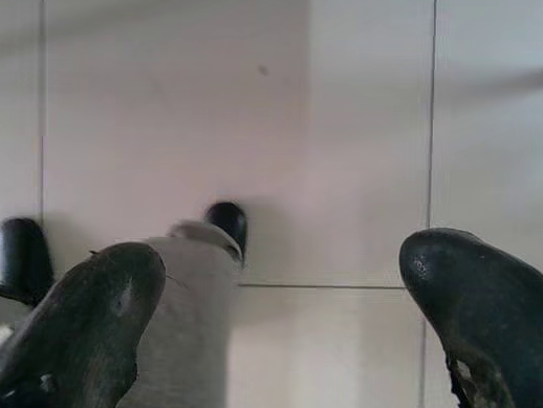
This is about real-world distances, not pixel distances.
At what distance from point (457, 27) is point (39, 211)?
0.682 m

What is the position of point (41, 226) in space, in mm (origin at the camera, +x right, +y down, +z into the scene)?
(-352, 33, 632)

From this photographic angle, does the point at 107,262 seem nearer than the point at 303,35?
Yes

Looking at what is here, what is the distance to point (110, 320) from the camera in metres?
0.072

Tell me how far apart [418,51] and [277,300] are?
1.379 ft

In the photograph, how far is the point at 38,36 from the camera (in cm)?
65.9

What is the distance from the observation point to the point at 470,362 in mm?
76

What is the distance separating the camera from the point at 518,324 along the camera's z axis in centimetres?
6.7

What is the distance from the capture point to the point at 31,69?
0.656 m

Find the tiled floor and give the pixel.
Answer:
[227,105]

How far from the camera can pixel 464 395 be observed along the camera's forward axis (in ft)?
0.260

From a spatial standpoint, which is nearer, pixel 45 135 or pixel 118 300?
pixel 118 300

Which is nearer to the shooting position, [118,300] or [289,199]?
[118,300]

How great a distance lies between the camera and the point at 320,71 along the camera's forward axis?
639 millimetres

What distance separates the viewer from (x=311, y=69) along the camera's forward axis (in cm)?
63.9

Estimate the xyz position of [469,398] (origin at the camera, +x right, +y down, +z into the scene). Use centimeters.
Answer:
(3.5, 3.5, 7.7)

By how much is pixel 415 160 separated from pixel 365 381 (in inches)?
13.22

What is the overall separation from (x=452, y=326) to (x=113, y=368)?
63 mm
